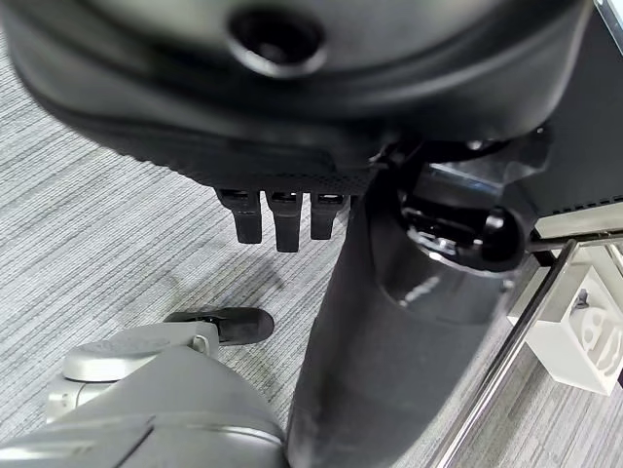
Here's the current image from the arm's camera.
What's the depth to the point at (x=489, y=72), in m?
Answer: About 0.048 m.
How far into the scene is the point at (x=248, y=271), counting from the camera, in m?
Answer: About 0.617 m.
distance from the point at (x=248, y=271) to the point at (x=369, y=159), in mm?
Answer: About 582 mm.
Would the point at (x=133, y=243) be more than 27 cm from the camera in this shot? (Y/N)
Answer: Y.
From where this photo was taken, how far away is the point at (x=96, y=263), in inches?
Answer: About 21.1 in.
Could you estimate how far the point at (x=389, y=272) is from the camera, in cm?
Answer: About 7.0 cm.
